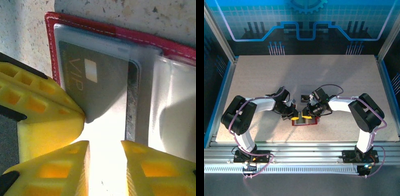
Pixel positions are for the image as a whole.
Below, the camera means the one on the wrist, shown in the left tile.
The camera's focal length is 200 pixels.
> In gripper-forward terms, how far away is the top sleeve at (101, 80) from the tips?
The top sleeve at (101, 80) is 0.7 in ahead.
